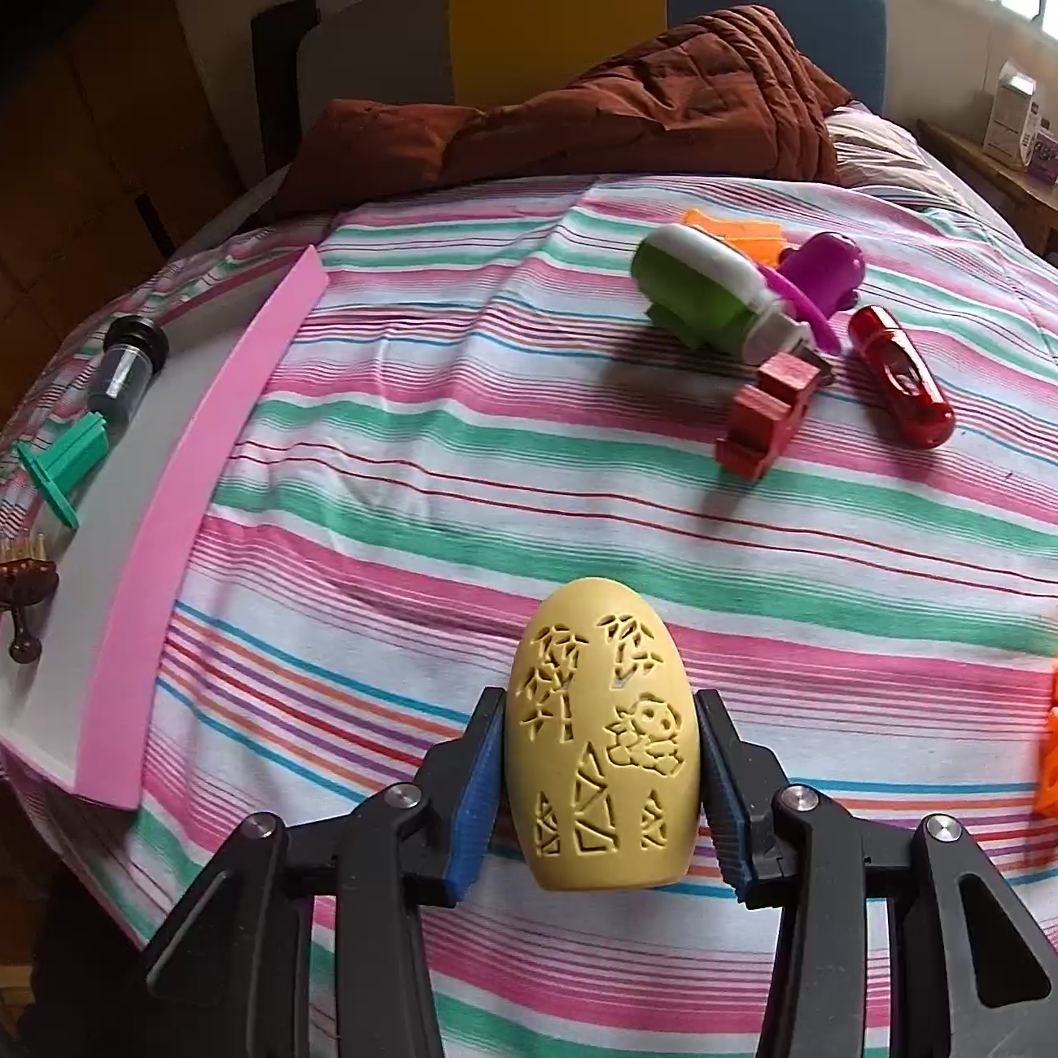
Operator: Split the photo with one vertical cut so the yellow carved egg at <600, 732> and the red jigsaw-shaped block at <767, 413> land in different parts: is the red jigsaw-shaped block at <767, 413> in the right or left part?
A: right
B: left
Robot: A
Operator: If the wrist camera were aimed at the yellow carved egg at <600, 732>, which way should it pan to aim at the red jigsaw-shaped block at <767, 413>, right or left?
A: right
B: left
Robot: A
